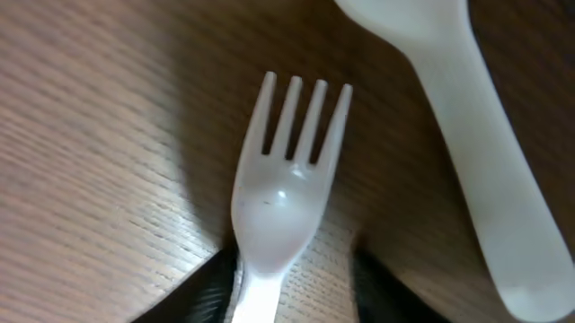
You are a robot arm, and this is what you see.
### How far does the camera sit from the white fork located at (280, 202), in mm? Just the number.
78

### Which has the larger distance to the camera, the spot at (303, 56) or the spot at (207, 236)?
spot at (207, 236)

### Along the viewing direction, how far away is the spot at (253, 142), in mm? Just the number.
75

